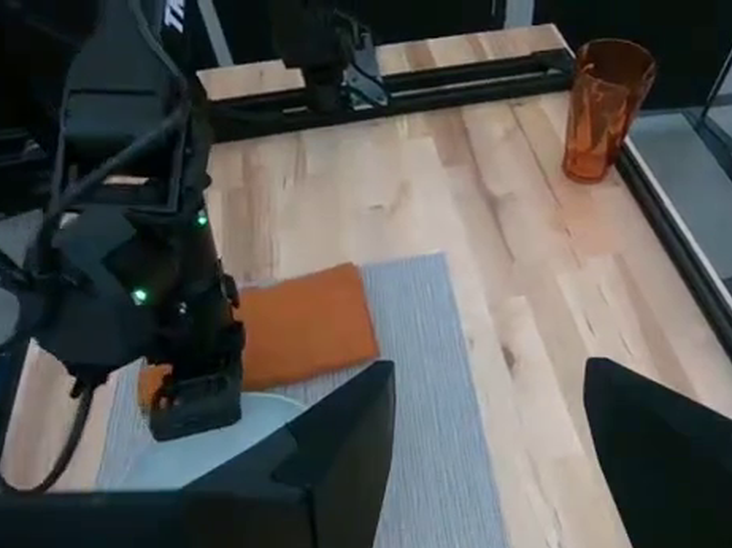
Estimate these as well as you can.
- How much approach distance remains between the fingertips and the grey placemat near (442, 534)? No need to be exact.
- 0.24 meters along the approach axis.
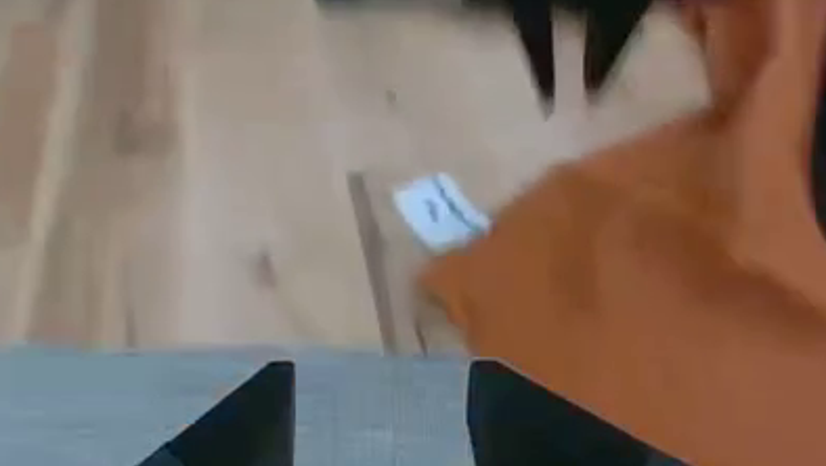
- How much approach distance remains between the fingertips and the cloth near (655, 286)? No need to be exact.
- 0.20 meters along the approach axis.
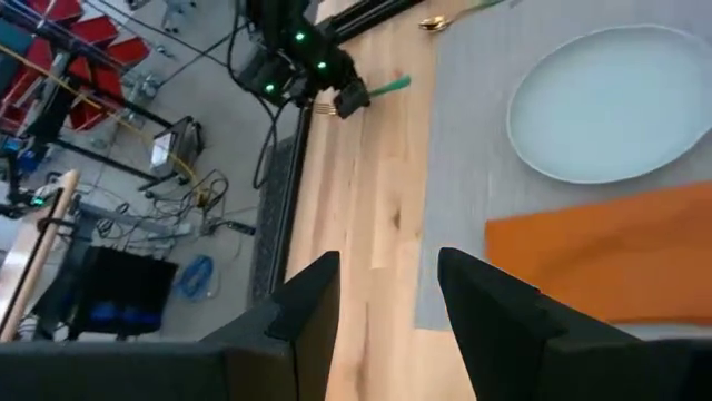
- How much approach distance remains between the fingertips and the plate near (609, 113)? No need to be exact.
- 0.33 meters along the approach axis.
